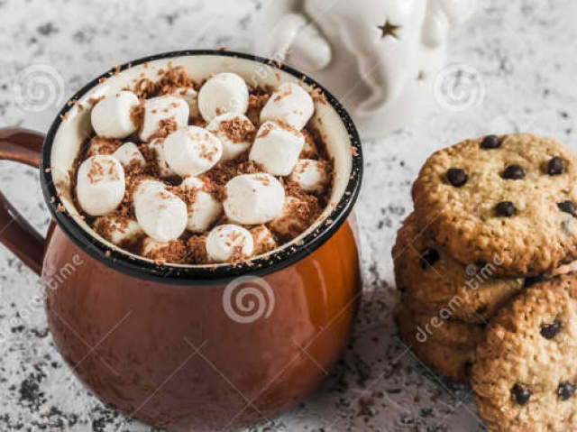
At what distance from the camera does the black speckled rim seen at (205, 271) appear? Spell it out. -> Thirty-one centimetres
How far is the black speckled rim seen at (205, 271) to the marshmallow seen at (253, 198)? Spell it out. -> Three centimetres
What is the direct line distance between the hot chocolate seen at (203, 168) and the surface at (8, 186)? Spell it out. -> Twelve centimetres
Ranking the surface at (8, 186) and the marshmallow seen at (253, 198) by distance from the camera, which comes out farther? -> The surface at (8, 186)
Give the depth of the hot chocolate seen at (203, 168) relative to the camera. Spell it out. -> Thirty-four centimetres
